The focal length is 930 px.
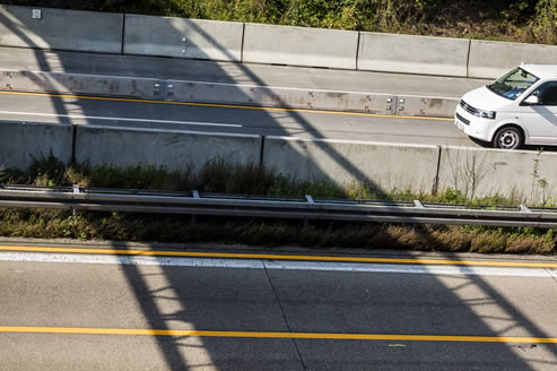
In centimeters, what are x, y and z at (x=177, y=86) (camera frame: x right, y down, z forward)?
(-251, -247, 2312)

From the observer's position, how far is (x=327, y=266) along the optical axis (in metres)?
13.2

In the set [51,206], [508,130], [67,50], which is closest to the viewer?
[51,206]

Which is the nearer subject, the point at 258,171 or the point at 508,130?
the point at 258,171

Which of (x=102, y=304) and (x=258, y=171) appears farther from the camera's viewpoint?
(x=258, y=171)

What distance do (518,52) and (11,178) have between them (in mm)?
18673

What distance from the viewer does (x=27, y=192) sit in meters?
13.1

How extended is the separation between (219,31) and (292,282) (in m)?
15.8

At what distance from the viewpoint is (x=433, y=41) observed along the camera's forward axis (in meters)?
28.0

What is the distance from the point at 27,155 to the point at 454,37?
1980 cm

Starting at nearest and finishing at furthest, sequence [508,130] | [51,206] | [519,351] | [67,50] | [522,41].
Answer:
[519,351]
[51,206]
[508,130]
[67,50]
[522,41]

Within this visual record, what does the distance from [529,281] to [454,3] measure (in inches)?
892

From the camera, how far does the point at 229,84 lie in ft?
79.6

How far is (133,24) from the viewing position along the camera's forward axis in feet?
87.5

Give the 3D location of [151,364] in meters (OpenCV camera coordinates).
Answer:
(-1.34, 1.89, 9.80)

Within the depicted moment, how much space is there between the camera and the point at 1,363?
952 centimetres

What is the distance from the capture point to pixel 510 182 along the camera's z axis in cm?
1584

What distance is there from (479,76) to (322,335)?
19.0 metres

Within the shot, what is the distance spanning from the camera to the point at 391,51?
91.5 feet

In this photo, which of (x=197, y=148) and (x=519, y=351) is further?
(x=197, y=148)

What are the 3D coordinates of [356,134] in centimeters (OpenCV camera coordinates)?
(181, -119, 2140)

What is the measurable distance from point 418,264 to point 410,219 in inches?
33.6

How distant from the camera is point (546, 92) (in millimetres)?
19819
